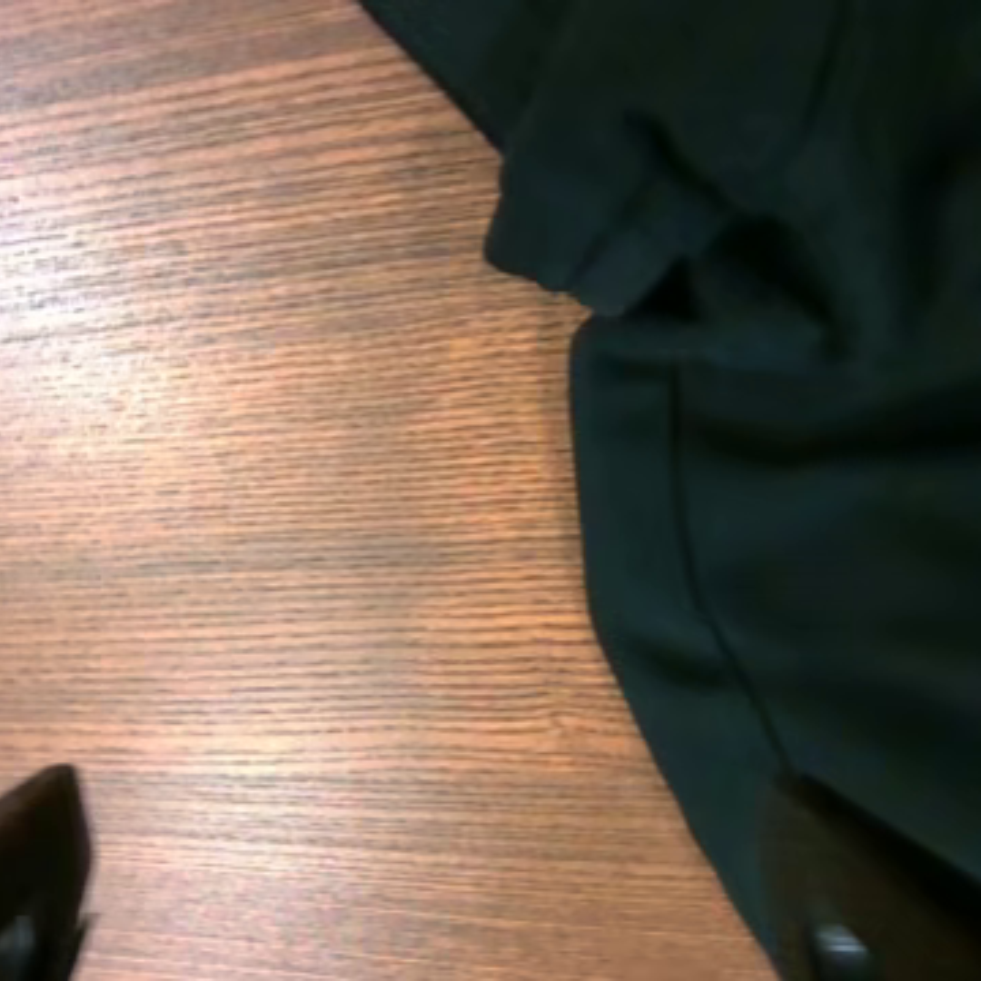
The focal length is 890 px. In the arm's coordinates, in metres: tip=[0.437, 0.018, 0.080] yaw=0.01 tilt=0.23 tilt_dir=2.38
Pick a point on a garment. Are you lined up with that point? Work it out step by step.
Garment: at (925, 222)
Where the gripper would land: (517, 544)
Offset right in the image ≈ 0.063 m
Offset up in the image ≈ 0.062 m
Image right, in the arm's axes = (cos(yaw), sin(yaw)) = (cos(0.01), sin(0.01)) = (1.000, 0.010)
Image up, in the arm's axes = (-sin(yaw), cos(yaw)) = (-0.010, 1.000)
Move = offset right × image right + offset up × image up = 0.063 × (1.000, 0.010) + 0.062 × (-0.010, 1.000) = (0.062, 0.063) m
New position = tip + move = (0.437, 0.018) + (0.062, 0.063) = (0.499, 0.081) m
Distance to move = √(0.062² + 0.063²) = 0.088 m
Lined up (within 0.02 m)? 0.088 ≥ 0.02, so no
